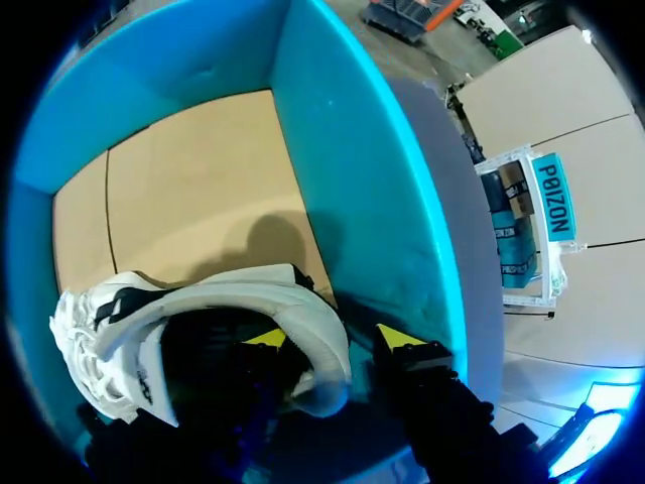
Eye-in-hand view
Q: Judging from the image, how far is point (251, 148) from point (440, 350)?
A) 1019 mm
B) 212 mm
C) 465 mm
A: B)
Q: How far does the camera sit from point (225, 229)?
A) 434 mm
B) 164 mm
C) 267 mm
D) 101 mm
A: B)
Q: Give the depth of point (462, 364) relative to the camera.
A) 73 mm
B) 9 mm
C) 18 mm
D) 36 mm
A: A)
